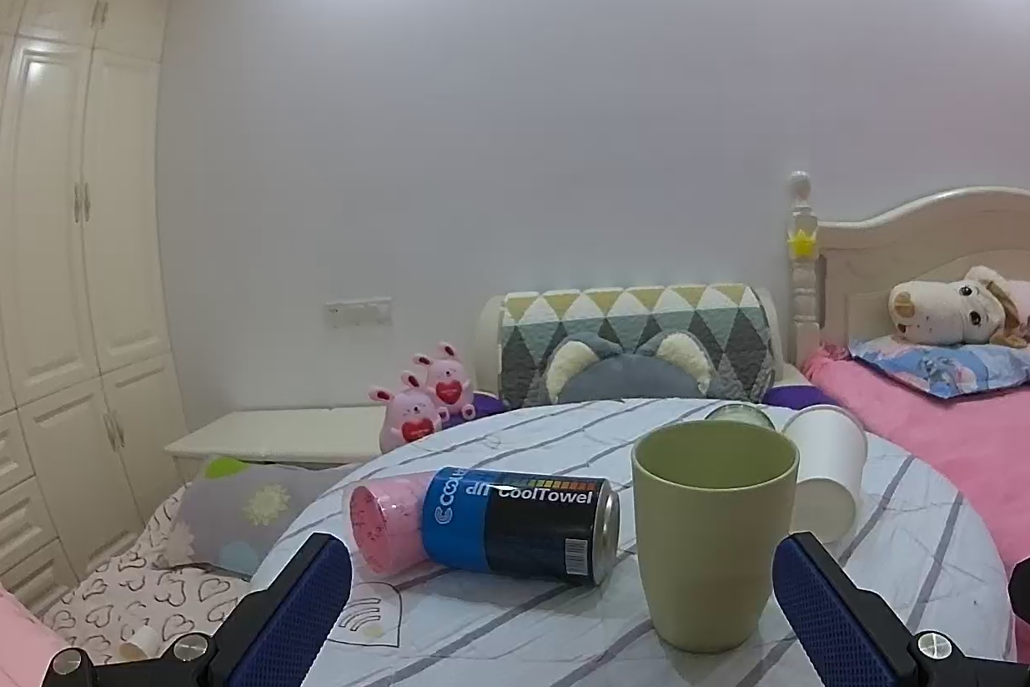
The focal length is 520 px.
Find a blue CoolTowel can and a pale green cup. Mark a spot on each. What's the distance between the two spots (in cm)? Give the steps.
Blue CoolTowel can: pixel (484, 519), depth ≈ 28.4 cm
Pale green cup: pixel (710, 583), depth ≈ 20.5 cm
Offset in the image plane ≈ 10.9 cm
Depth offset = 28.4 − 20.5 = 7.9 cm
Distance = √(offset in the image plane² + depth offset²) = √(10.9² + 7.9²) = 13.5 cm
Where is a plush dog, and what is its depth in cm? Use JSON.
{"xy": [984, 308], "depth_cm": 96.2}
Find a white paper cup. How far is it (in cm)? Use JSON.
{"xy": [826, 432], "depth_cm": 31.6}
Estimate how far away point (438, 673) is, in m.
0.22
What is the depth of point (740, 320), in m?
1.16
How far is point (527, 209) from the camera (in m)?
1.31
